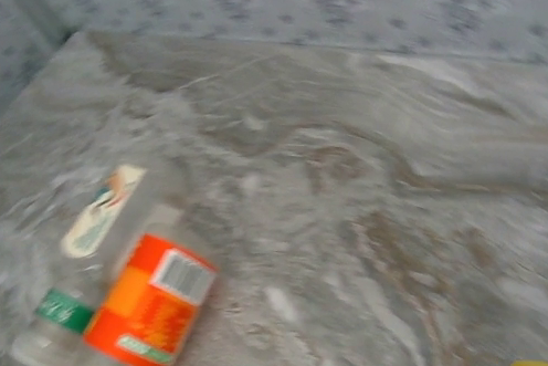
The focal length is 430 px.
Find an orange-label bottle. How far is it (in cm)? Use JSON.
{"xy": [143, 324], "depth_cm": 25.5}
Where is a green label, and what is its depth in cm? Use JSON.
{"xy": [59, 307], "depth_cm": 28.6}
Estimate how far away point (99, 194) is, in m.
0.313
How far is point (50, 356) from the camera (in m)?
0.276
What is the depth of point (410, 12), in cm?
37.9
